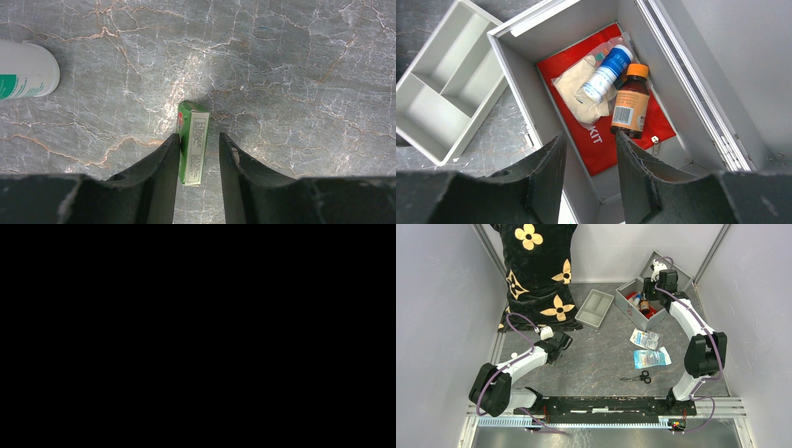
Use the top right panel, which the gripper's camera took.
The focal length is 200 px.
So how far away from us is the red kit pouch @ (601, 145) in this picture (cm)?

29.8 centimetres

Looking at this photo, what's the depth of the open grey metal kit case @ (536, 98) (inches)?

10.0 inches

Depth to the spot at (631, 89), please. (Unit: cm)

26.0 centimetres

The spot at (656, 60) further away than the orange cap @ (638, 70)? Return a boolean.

false

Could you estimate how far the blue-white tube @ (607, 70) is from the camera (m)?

0.262 metres

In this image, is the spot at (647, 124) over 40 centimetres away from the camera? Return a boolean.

false

